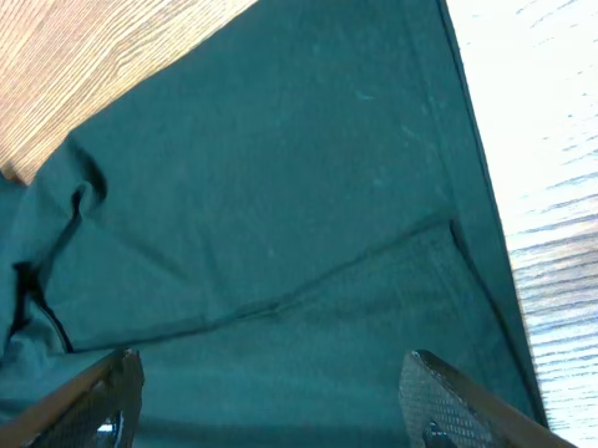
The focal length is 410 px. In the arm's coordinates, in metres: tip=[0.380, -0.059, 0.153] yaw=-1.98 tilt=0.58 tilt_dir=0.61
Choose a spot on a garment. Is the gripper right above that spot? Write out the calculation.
Garment: at (247, 232)
Going straight down, the gripper lands at: (407, 249)
Gap right in the picture ~ -0.112 m
Gap up in the picture ~ -0.001 m
Picture right, in the arm's axes = (cos(yaw), sin(yaw)) = (cos(-1.98), sin(-1.98)) = (-0.398, -0.917)
Picture up, in the arm's axes = (-sin(yaw), cos(yaw)) = (0.917, -0.398)
Move = gap right * picture right + gap up * picture up = -0.112 * (-0.398, -0.917) + (-0.001) * (0.917, -0.398) = (0.044, 0.103) m
New position = tip + move = (0.380, -0.059) + (0.044, 0.103) = (0.424, 0.044) m
Length of the move = sqrt(0.044**2 + 0.103**2) = 0.112 m
Lined up (within 0.02 m)? 0.112 >= 0.02, so no
